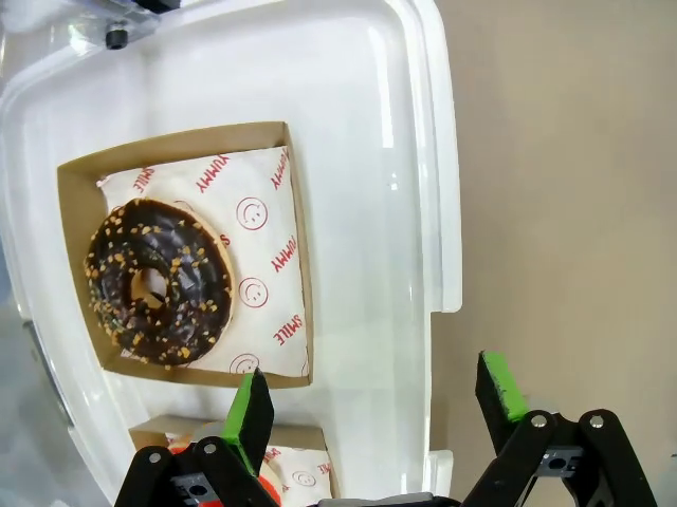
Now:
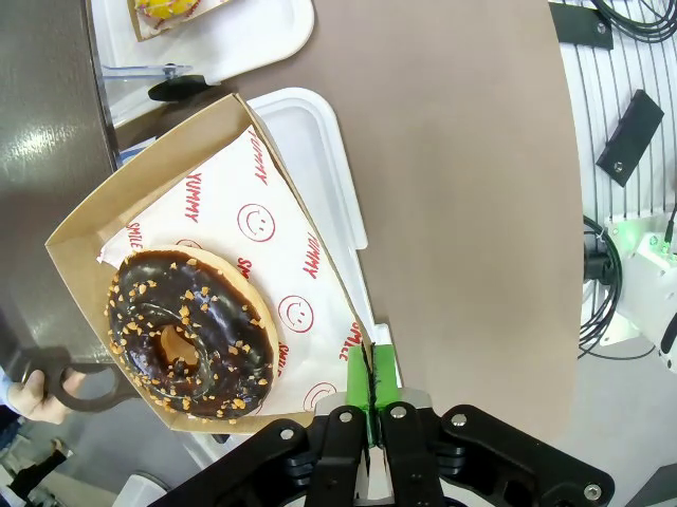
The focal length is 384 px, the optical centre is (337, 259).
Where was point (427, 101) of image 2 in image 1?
[587, 57]
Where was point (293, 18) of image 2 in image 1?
out of view
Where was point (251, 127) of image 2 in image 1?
moved
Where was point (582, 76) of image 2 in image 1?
out of view
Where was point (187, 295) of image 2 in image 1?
moved
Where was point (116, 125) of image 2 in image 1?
[29, 23]
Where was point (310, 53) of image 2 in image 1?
out of view
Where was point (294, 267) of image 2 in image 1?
moved
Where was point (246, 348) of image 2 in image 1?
moved
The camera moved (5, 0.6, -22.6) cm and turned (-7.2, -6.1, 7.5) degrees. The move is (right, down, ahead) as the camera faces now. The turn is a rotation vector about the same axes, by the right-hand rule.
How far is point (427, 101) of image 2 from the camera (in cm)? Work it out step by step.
Same point in image 1: (587, 57)
Lens distortion: too large to triangulate
Depth ≈ 35.8 cm
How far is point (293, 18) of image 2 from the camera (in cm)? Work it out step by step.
Same point in image 1: out of view, so can't triangulate
Depth ≈ 32.5 cm
